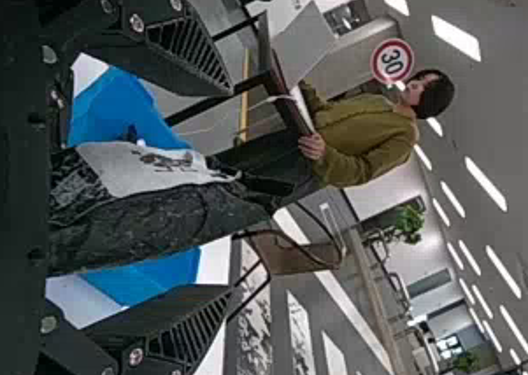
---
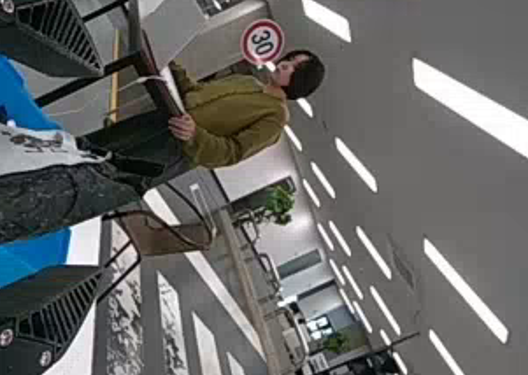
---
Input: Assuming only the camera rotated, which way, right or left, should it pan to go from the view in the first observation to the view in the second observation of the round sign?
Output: Right
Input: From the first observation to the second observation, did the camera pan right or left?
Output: Right
